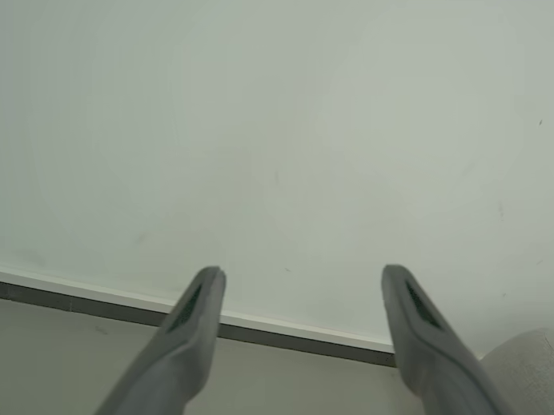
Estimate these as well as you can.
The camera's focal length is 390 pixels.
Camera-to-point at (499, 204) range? approximately 0.725 meters
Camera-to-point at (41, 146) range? approximately 0.635 meters
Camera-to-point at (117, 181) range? approximately 0.665 meters
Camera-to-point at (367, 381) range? approximately 0.819 meters
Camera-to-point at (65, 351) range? approximately 0.676 meters
